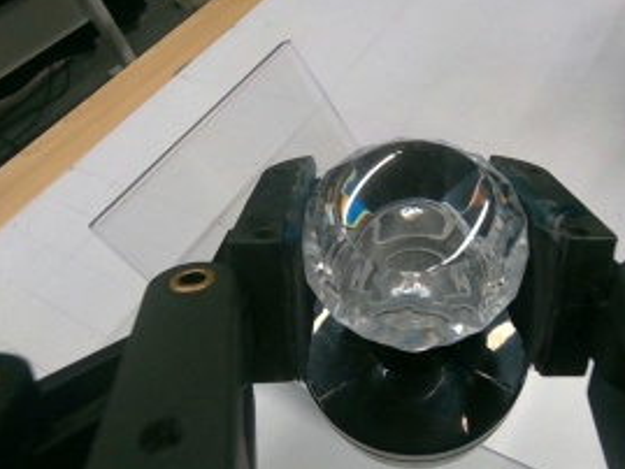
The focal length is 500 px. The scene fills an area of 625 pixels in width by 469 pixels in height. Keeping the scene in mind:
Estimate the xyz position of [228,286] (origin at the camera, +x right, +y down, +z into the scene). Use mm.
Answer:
(-12, 8, 79)

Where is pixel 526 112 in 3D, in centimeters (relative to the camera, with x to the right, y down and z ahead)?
(14.3, -8.2, 32.1)

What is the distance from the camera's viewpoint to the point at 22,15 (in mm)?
1599

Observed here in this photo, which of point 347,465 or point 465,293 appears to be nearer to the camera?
point 465,293

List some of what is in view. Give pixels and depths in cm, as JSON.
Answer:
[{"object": "stamp", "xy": [412, 247], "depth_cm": 9.3}]

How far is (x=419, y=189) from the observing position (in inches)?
3.91

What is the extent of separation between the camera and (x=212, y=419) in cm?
5.5

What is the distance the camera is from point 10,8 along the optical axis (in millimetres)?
1570

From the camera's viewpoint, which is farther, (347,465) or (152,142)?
(152,142)

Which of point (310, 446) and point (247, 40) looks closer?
point (310, 446)

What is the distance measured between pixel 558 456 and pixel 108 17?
1.833 m

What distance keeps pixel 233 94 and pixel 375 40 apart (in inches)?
8.45

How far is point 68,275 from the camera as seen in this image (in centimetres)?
33.2

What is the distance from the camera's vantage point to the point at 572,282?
7.9 centimetres

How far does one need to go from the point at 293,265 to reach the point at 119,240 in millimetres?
154

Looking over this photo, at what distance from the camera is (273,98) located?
264mm

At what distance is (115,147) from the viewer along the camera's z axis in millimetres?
407

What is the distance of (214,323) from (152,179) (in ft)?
0.552
